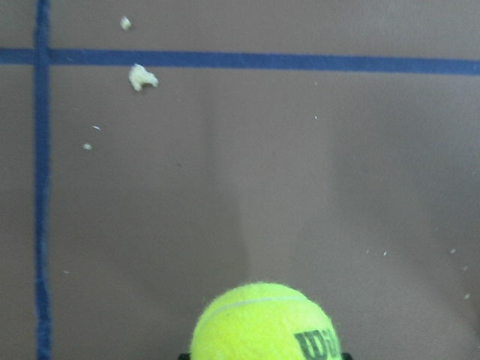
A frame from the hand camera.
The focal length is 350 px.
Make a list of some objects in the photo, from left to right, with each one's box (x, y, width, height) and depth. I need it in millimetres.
white crumb: [120, 16, 12, 16]; 215 mm
white crumb: [129, 64, 30, 28]; 216 mm

